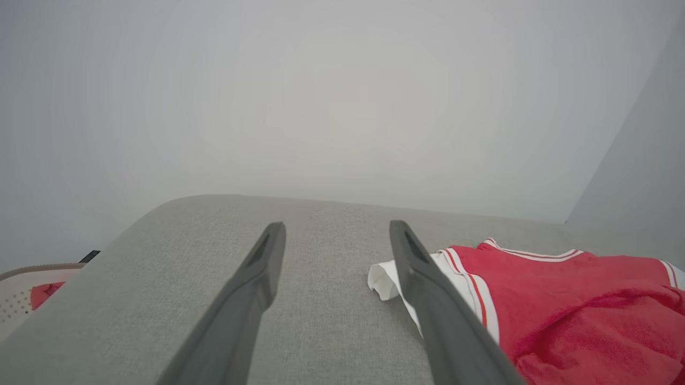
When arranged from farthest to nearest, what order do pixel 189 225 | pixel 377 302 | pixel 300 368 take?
pixel 189 225 → pixel 377 302 → pixel 300 368

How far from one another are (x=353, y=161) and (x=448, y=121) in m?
0.228

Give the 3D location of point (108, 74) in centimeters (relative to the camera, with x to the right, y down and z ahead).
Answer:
(-46.0, -22.1, 50.3)

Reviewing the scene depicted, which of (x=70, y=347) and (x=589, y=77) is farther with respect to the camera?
(x=589, y=77)

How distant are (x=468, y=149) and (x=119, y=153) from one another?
2.628 ft

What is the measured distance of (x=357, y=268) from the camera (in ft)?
0.999

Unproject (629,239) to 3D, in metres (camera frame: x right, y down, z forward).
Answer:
(0.481, 0.091, 0.408)

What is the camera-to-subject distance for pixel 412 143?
595 mm

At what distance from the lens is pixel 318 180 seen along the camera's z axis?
0.629 meters

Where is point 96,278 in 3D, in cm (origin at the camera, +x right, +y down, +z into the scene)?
(-28.0, 10.8, 28.9)

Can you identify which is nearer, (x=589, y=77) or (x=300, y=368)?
(x=300, y=368)

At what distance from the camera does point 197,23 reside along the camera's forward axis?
468 mm

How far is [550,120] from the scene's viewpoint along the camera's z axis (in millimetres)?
582

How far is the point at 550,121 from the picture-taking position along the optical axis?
0.583 metres

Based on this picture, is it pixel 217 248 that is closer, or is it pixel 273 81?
pixel 217 248

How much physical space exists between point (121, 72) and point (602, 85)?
1.014 meters

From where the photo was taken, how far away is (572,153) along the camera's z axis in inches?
24.53

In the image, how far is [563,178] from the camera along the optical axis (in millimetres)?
655

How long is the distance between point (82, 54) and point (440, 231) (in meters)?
0.733

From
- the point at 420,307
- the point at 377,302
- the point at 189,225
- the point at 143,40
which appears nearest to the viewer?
the point at 420,307

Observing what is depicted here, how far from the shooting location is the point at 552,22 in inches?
19.10

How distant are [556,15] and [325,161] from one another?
21.39 inches

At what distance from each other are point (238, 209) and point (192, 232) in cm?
7.5
